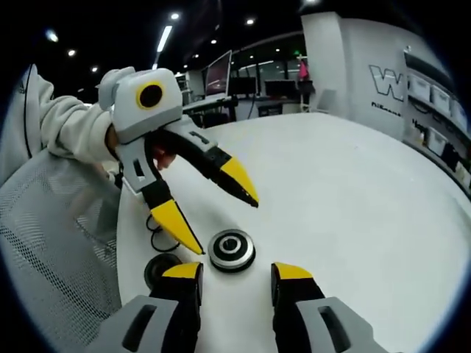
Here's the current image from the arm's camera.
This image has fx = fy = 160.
[request] With the gripper opened to 0.09 m, will the wheel fit between the fingers?
[reply] yes
